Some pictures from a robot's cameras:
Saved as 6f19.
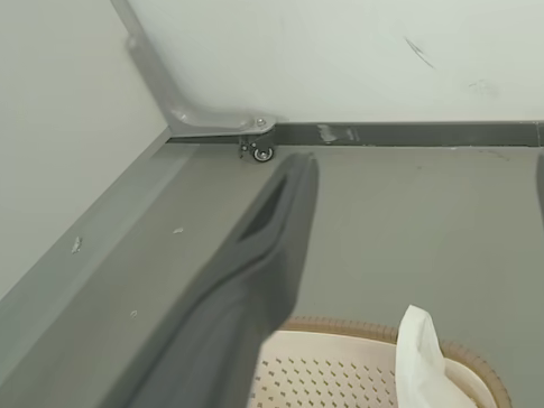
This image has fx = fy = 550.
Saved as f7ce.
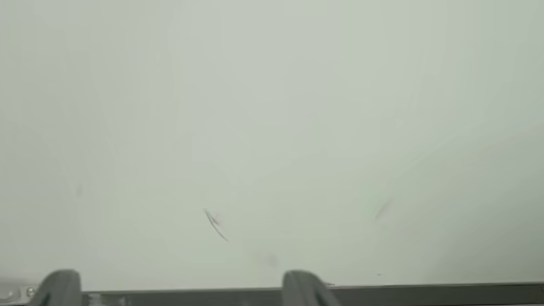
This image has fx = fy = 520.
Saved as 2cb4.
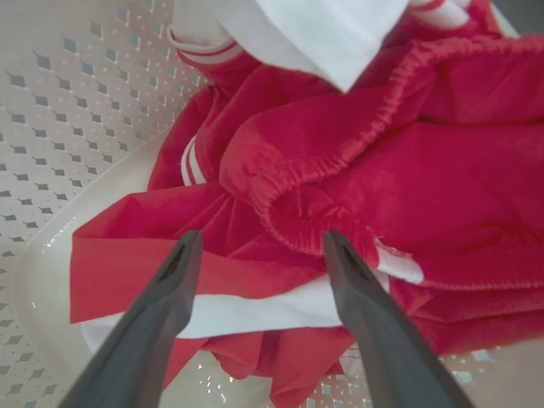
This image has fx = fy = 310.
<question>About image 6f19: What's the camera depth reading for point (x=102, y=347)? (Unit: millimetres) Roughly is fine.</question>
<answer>Close to 847 mm.</answer>
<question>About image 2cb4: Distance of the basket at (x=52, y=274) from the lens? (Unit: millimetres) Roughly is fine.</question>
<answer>Around 233 mm.</answer>
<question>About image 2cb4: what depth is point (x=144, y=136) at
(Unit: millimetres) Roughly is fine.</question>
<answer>Somewhere near 218 mm.</answer>
